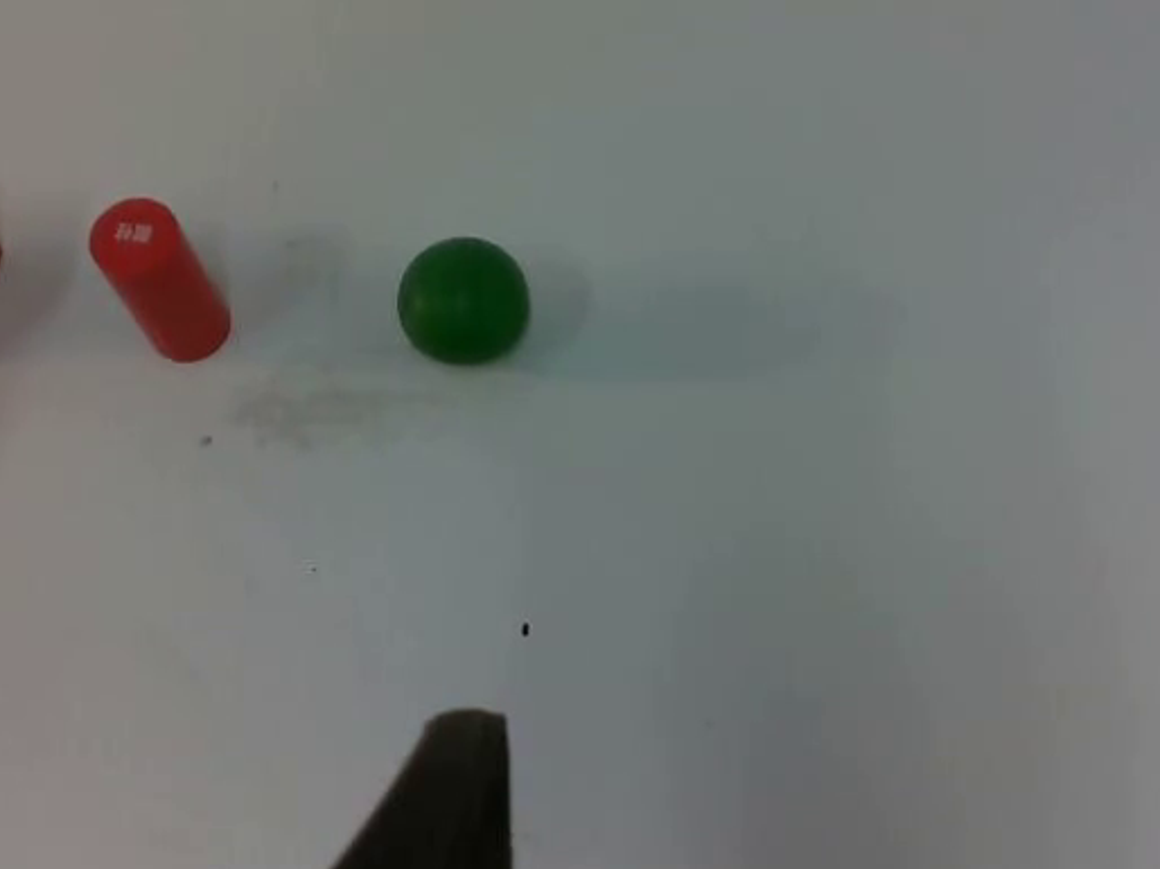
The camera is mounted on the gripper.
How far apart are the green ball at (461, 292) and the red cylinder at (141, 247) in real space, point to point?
about 102mm

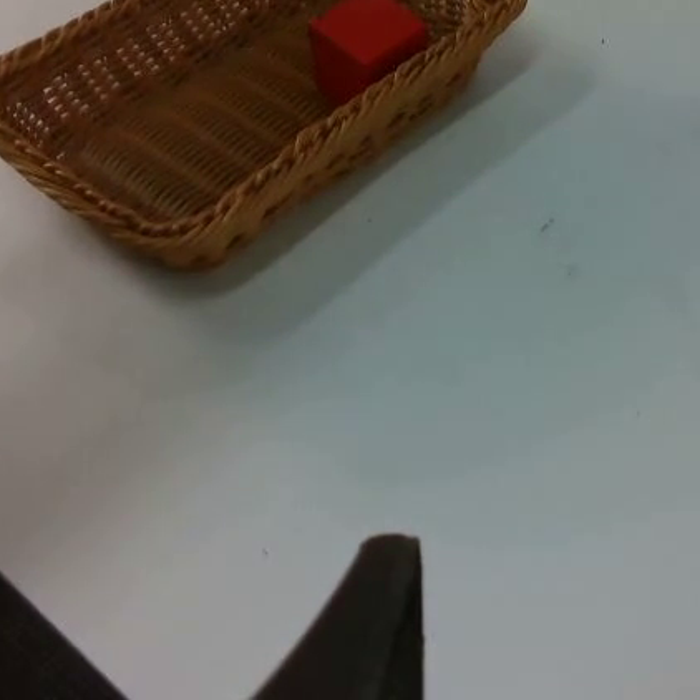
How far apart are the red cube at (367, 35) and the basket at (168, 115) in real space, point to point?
about 137mm

